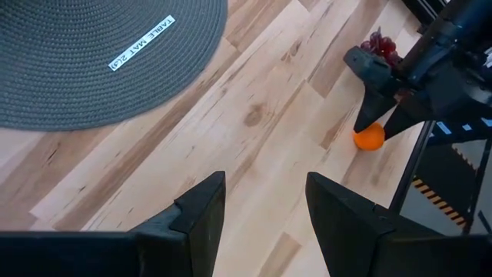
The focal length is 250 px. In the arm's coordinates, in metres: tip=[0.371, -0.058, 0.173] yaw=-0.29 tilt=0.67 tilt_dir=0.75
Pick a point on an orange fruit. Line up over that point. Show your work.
Orange fruit: pixel (369, 137)
Going straight down, the gripper lands at: (195, 191)
Offset right in the image ≈ 0.235 m
Offset up in the image ≈ 0.075 m
Image right, in the arm's axes = (cos(yaw), sin(yaw)) = (cos(-0.29), sin(-0.29)) = (0.958, -0.286)
Image up, in the arm's axes = (-sin(yaw), cos(yaw)) = (0.286, 0.958)
Move = offset right × image right + offset up × image up = 0.235 × (0.958, -0.286) + 0.075 × (0.286, 0.958) = (0.247, 0.005) m
New position = tip + move = (0.371, -0.058) + (0.247, 0.005) = (0.618, -0.053) m
Length of the move = √(0.247² + 0.005²) = 0.247 m
Lined up before the move (within 0.02 m)? 0.247 ≥ 0.02, so no
